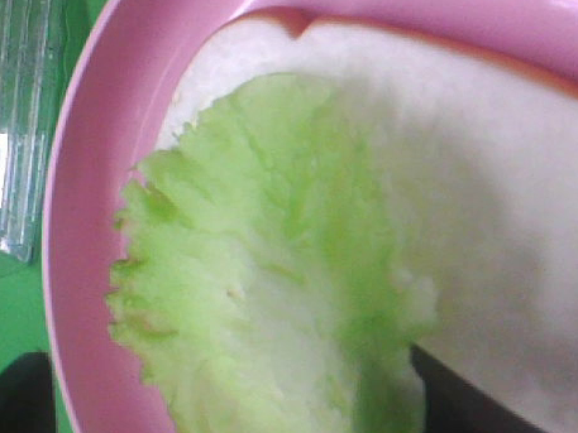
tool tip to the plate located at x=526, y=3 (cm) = 10.2
